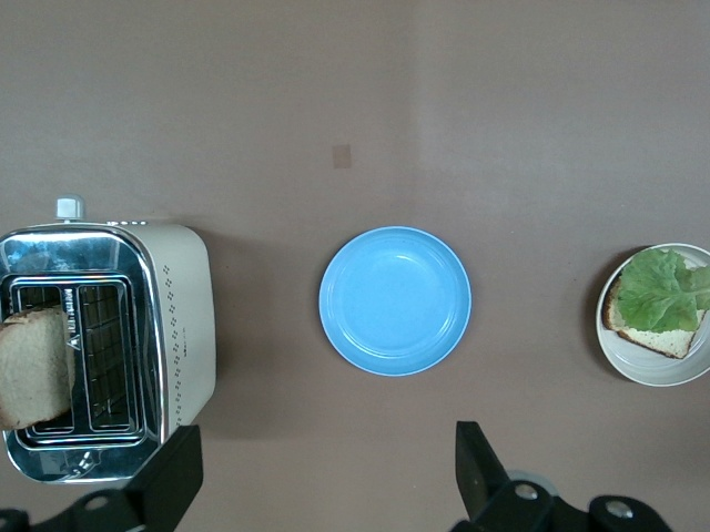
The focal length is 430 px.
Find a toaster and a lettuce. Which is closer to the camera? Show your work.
Toaster: at (129, 283), depth: about 38.9 cm
Lettuce: at (661, 294), depth: about 56.1 cm
Depths: 38.9 < 56.1
Closer to the camera: toaster
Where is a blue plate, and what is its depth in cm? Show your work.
Pixel: (395, 288)
Edges: (320, 300), (470, 300)
Size in pixels = 470 - 320 = 150 px
Physical size: about 19.8 cm
Depth = focal length * physical size / size in pixels = 430 * 19.8 / 150 = 56.8 cm
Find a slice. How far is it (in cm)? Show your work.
Pixel: (36, 368)
Edges: (36, 310), (36, 422)
Size in pixels = 422 - 310 = 112 px
Physical size: about 10.0 cm
Depth = focal length * physical size / size in pixels = 430 * 10.0 / 112 = 38.4 cm
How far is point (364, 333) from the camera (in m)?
0.58
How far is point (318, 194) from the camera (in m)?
0.56
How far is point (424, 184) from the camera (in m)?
0.57
